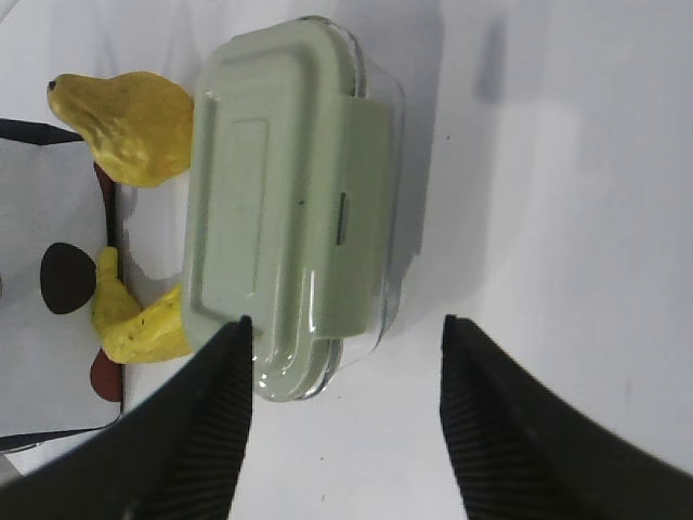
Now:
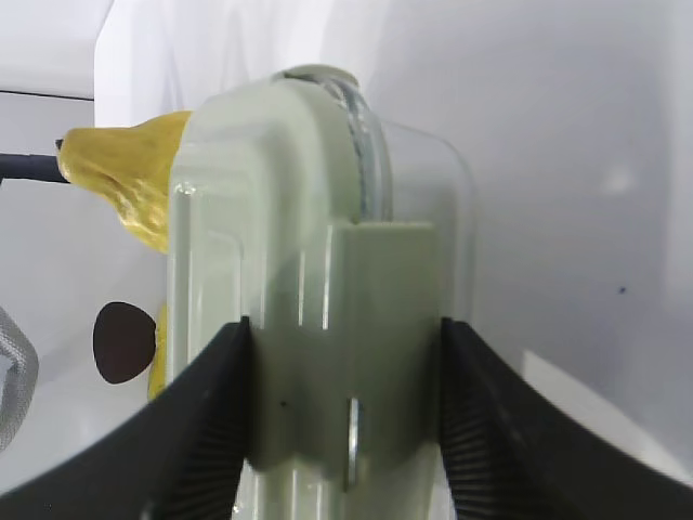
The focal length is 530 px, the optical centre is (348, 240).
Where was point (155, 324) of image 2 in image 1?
[95, 265]
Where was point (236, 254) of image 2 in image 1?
[249, 119]
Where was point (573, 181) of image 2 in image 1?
[434, 94]
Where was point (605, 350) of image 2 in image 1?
[450, 181]
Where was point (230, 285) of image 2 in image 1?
[243, 139]
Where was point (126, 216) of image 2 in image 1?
[100, 148]
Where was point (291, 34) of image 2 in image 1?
[240, 18]
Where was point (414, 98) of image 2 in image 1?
hidden
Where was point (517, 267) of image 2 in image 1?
[404, 149]
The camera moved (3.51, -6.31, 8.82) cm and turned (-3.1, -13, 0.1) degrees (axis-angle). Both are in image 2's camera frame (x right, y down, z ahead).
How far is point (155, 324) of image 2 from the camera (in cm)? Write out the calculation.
In image 1: (95, 265)
Lens distortion: small
With the camera's turn undone = (95, 265) rotated by (3.1, 13, -0.1) degrees = (231, 236)
Parallax in y = 236 - 324 = -88 px
Pixels from centre = 236 - 240 = -4 px
Depth = (focal length · move down - pixels from centre · move ahead) / parallax = (530 · (-6.31) - (-4) · 8.82) / (-88) = (-3344.3 - (-35.28)) / (-88) = -3309.02 / (-88) = 37.6 cm
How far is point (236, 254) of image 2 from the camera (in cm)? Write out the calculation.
In image 1: (249, 119)
Lens distortion: small
With the camera's turn undone = (249, 119) rotated by (3.1, 13, -0.1) degrees = (370, 91)
Parallax in y = 91 - 254 = -163 px
Pixels from centre = 91 - 240 = -149 px
Depth = (focal length · move down - pixels from centre · move ahead) / parallax = (530 · (-6.31) - (-149) · 8.82) / (-163) = (-3344.3 - (-1314.18)) / (-163) = -2030.12 / (-163) = 12.5 cm
